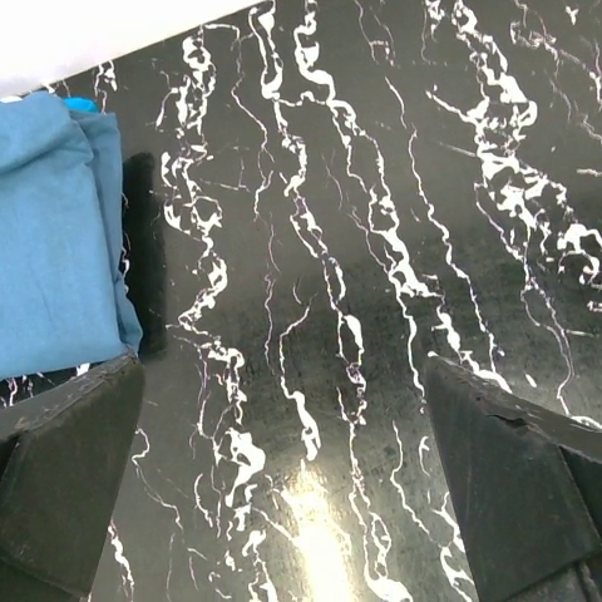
[INFO] the cloth at <5, 282> distance along gripper axis (millimeters): 185
[INFO] side offset the cloth at <5, 282> (millimeters): left 229
